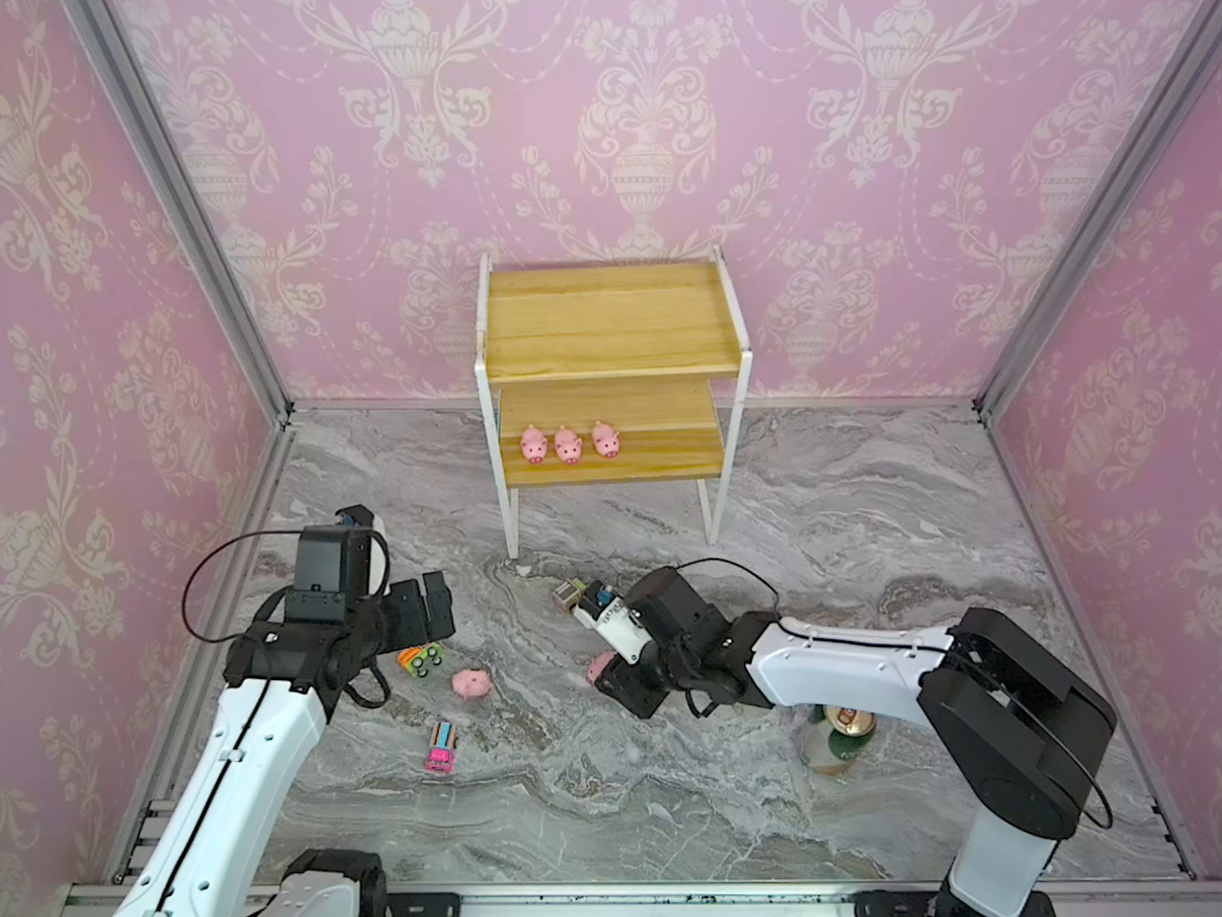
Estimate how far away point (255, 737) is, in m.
0.494
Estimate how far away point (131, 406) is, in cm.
89.1
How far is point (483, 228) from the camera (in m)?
1.023
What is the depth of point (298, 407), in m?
1.275
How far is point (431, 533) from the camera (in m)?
1.078
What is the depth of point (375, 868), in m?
0.698
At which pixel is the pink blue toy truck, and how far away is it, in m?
(442, 738), 0.853 m
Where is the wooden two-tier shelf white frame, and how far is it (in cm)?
(587, 374), 80.3 cm
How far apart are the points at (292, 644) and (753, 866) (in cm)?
55.1
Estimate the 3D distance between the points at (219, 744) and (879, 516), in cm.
90.7
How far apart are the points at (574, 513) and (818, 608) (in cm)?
36.7
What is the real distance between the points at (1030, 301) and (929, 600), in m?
0.489
